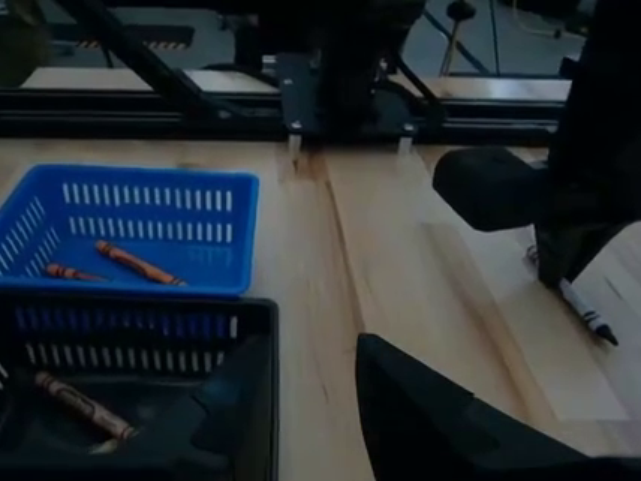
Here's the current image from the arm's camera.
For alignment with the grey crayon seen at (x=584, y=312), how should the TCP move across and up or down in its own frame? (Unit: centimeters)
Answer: 19.8cm right, 8.0cm down
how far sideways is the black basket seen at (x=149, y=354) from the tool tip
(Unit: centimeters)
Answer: 7.3cm left
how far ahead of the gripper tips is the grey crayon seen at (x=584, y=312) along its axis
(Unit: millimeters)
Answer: 191mm
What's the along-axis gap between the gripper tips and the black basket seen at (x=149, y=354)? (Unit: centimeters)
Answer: 13.2cm
